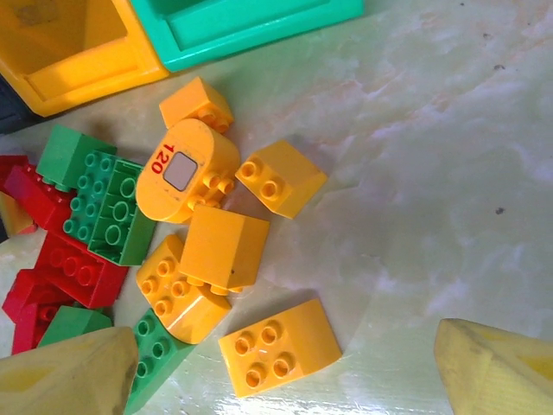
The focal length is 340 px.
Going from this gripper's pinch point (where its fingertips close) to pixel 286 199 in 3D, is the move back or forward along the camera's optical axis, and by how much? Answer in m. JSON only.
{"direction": "forward", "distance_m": 0.075}

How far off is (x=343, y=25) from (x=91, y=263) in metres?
0.220

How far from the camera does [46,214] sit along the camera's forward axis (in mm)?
230

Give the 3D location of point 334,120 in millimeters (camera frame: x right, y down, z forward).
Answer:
(32, -50, 194)

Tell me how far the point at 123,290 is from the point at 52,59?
7.32 inches

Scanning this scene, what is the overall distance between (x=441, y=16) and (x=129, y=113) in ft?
0.722

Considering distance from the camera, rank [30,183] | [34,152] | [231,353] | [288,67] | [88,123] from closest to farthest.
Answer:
[231,353]
[288,67]
[30,183]
[88,123]
[34,152]

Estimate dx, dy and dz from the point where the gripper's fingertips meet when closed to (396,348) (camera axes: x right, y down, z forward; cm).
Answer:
(5.6, 3.2, 7.0)

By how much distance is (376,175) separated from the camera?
180 millimetres

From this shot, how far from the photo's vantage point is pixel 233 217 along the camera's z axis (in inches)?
6.77

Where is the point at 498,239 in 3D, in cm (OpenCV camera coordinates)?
(10.2, 1.4, 15.4)

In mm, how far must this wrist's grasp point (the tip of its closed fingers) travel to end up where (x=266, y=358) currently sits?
83

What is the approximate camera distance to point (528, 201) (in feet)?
0.499

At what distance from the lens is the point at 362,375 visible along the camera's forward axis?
0.549 feet

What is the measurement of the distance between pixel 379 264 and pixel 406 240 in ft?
0.059

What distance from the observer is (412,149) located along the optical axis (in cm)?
17.5

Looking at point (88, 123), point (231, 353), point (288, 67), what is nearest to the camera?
point (231, 353)

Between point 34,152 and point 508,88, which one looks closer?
point 508,88

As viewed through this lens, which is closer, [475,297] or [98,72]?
[475,297]

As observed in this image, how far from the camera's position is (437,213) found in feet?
0.544

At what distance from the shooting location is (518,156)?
0.512ft

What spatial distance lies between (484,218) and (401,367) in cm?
8.1

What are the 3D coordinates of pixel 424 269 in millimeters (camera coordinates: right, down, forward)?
(71, 30, 164)

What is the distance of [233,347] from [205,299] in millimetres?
31

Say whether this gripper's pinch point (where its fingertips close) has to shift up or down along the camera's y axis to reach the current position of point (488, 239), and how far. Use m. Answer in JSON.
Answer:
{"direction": "up", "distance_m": 0.022}

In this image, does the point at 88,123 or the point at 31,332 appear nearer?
the point at 31,332

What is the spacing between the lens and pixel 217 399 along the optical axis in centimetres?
19.5
